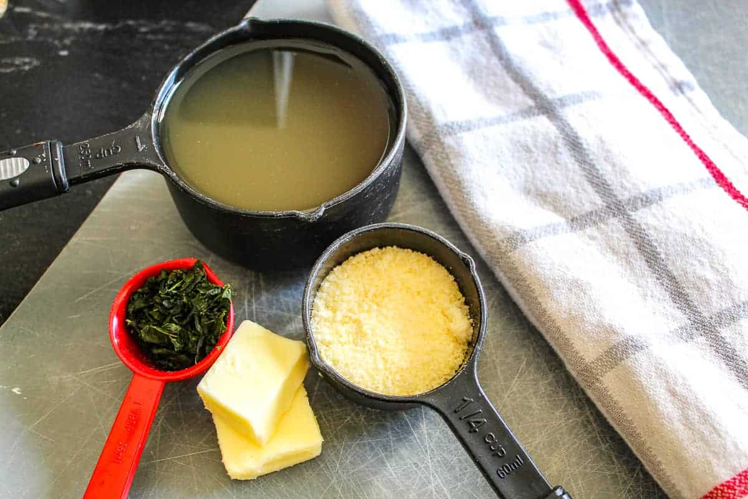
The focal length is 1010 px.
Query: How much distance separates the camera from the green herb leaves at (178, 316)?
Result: Approx. 349 mm.
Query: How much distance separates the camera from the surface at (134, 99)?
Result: Approx. 451 mm.
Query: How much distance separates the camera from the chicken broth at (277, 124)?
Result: Approx. 369 mm.
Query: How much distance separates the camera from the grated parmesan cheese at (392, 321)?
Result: Approx. 351 mm.
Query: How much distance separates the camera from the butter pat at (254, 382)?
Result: Approx. 336 mm.
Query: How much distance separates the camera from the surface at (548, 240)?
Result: Approx. 368 mm.
